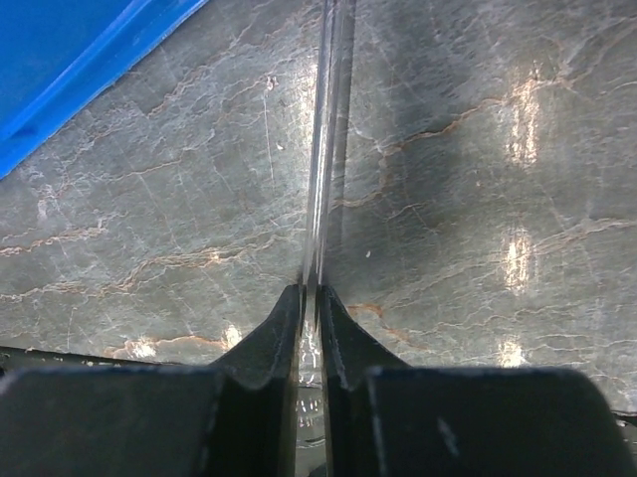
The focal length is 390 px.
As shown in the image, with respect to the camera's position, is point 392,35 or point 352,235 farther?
point 352,235

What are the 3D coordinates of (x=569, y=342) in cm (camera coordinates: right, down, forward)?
(8.7, 3.5, 13.3)

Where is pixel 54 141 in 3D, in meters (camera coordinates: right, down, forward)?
(-0.108, -0.040, 0.159)

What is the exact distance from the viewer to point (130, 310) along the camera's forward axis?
18.7 cm

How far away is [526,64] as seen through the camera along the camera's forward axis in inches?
4.11

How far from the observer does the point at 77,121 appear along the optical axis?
15.2 cm

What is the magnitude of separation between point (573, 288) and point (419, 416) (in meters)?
0.119

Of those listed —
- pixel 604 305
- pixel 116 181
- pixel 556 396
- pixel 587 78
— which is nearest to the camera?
pixel 556 396

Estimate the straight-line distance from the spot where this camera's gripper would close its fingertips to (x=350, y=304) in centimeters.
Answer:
1.6

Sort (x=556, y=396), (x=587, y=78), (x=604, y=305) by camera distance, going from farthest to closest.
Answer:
(x=604, y=305) > (x=587, y=78) > (x=556, y=396)

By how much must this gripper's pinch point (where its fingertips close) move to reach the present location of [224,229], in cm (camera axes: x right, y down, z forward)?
(-3.4, -2.5, 0.4)

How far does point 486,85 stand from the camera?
0.109 metres

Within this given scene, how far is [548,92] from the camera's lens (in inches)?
4.15

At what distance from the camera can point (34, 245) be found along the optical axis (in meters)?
0.188

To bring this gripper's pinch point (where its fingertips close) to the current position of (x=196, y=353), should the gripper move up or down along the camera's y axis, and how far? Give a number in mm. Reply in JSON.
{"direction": "down", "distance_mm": 34}

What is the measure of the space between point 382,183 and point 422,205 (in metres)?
0.015

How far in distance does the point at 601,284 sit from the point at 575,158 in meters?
0.043

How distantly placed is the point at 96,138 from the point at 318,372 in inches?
5.22

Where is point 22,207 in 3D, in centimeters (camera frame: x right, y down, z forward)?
(-13.7, -1.5, 17.9)

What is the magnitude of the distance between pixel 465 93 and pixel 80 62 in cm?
13.3

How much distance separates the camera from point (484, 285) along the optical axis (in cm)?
13.3

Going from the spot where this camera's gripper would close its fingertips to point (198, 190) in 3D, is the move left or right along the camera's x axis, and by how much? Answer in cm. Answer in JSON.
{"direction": "left", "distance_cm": 4.3}

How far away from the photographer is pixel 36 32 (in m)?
0.138

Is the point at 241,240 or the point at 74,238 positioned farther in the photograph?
the point at 74,238

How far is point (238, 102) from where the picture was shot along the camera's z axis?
0.131m

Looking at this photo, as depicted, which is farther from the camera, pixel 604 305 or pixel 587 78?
pixel 604 305

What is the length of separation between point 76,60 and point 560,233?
0.175 m
